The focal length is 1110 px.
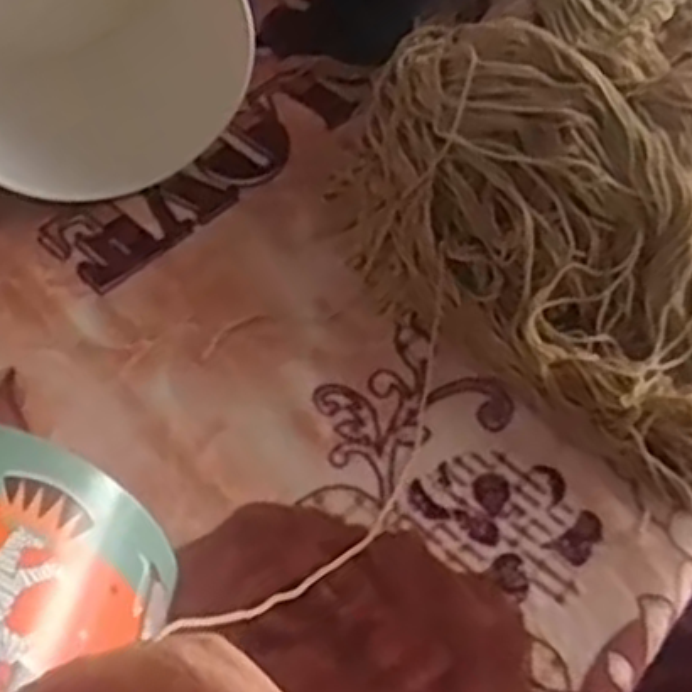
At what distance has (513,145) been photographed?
56.1cm

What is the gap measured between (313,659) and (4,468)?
17.1cm

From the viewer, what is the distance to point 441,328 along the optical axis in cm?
56.5

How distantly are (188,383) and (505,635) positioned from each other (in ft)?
0.618

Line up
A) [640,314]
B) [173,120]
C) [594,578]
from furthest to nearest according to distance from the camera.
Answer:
[173,120], [640,314], [594,578]

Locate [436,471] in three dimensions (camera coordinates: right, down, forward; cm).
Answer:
(4.2, 5.8, 52.5)

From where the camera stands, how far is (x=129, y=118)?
2.332 ft

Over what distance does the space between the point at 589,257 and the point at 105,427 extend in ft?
0.824

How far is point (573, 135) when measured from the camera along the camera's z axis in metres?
0.555

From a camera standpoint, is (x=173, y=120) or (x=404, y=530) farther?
(x=173, y=120)

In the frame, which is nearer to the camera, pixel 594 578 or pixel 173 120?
pixel 594 578

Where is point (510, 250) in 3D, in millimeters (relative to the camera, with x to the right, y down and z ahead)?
(81, -48, 554)

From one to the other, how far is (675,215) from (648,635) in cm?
20.2

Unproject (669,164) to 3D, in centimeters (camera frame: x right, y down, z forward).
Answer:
(16.2, -9.2, 56.2)

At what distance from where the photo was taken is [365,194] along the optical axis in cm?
61.0

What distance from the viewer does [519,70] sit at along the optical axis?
56.8cm

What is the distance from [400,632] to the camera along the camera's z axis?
1.568 feet

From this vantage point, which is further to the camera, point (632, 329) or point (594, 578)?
point (632, 329)

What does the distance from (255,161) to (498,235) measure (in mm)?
158

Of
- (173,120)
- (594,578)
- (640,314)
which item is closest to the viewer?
(594,578)

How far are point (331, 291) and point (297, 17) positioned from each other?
0.234m

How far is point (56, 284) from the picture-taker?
575 mm

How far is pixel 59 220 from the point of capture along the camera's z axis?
602 millimetres
